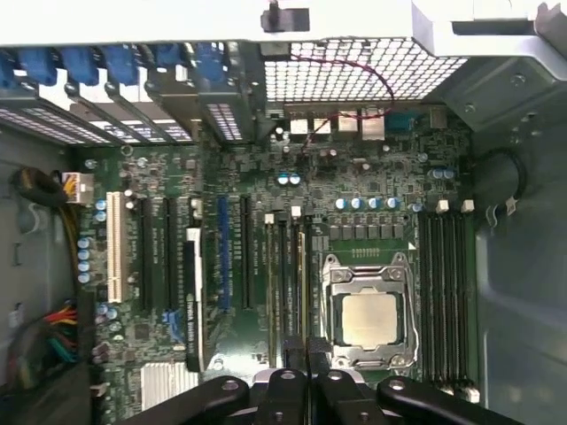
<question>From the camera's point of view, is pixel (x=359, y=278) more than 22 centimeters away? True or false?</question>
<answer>true</answer>
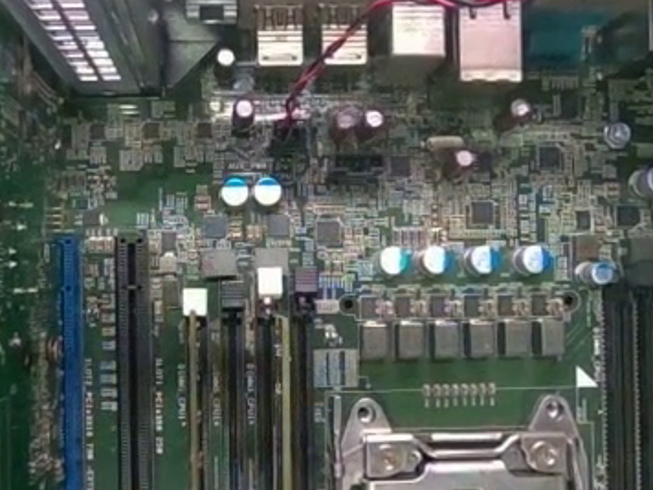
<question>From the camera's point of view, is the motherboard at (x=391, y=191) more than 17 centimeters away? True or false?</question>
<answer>true</answer>
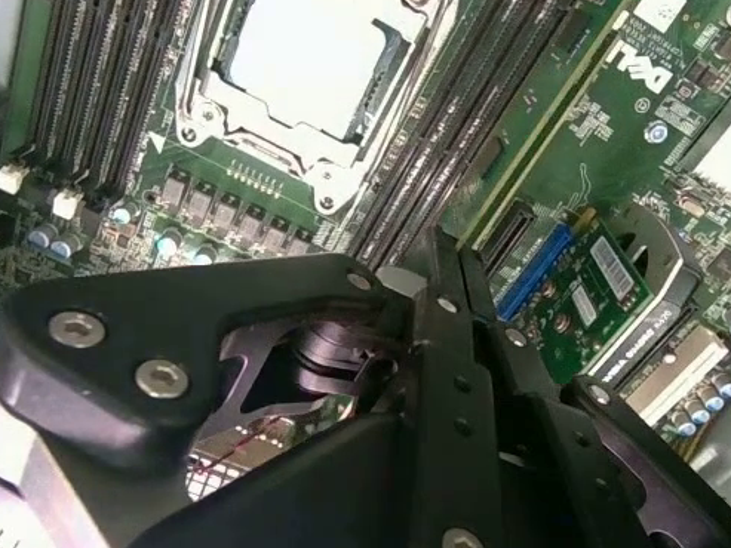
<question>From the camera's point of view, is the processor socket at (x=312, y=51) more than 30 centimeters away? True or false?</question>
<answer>false</answer>
